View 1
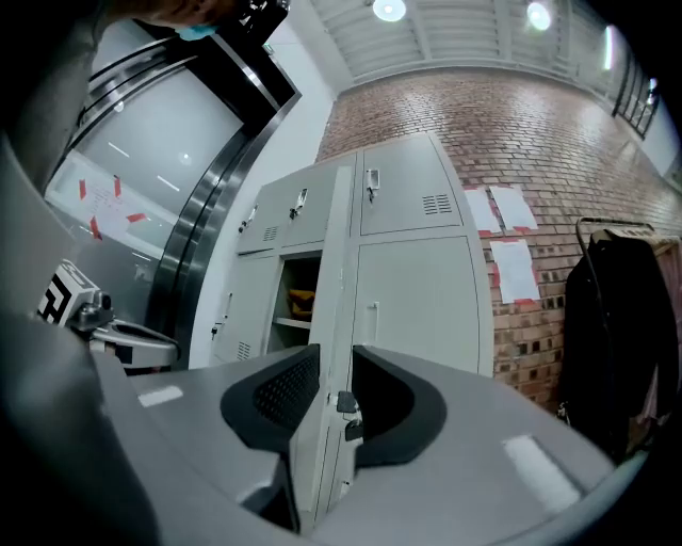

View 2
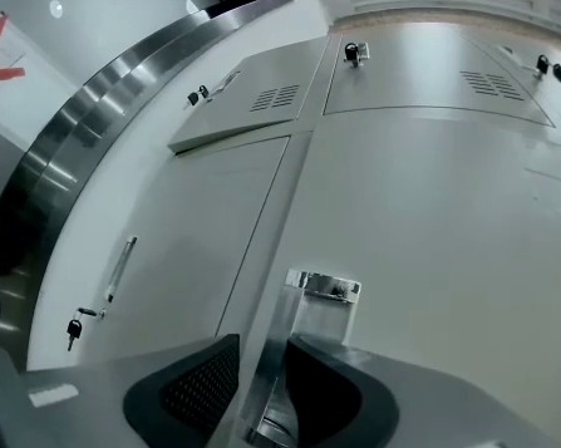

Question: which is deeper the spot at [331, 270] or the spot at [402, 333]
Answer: spot at [331, 270]

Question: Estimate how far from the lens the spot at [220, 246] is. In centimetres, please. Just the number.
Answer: 16.3

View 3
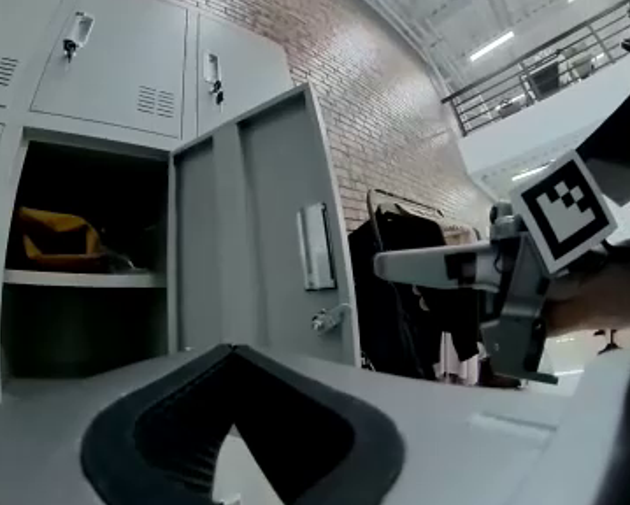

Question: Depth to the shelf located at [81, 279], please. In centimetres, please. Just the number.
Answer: 25.7

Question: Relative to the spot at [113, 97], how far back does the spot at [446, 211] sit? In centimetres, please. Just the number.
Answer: 256.0

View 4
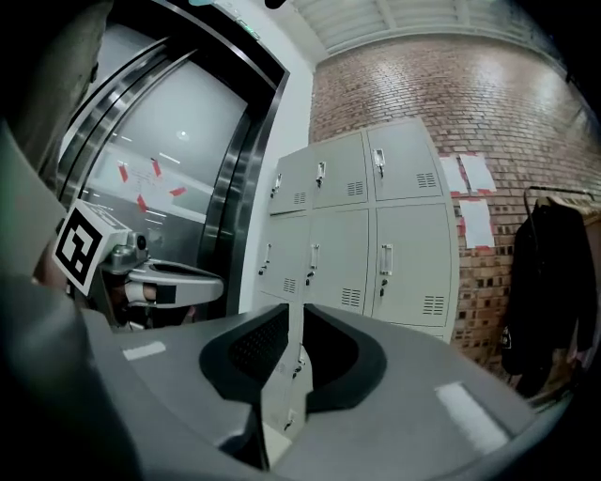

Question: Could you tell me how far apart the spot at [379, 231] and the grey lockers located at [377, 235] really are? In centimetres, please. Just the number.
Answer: 1.8

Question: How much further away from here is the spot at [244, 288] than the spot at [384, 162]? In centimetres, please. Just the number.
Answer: 21.4

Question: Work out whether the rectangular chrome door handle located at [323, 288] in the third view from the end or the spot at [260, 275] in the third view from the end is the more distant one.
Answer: spot at [260, 275] in the third view from the end

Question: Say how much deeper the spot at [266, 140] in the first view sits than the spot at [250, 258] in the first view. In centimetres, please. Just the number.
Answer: 25.9

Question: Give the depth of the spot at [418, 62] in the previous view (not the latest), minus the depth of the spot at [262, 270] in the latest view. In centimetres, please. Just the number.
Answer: 360.4

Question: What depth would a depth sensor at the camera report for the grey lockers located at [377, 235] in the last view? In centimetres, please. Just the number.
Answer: 49.1

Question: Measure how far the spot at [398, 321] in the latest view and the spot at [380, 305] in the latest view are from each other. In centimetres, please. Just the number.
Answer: 8.3

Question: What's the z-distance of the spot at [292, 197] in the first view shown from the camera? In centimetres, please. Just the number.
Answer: 64.9

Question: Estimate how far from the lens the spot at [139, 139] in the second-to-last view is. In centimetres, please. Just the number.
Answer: 33.6

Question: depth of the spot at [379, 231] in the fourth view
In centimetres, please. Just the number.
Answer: 48.7

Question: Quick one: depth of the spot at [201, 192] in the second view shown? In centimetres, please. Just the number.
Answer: 22.2

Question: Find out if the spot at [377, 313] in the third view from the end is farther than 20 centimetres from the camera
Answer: Nope.

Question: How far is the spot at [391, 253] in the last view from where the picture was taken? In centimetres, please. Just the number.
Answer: 44.7

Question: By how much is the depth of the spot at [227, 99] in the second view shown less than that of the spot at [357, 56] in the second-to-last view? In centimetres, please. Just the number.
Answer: 190.7

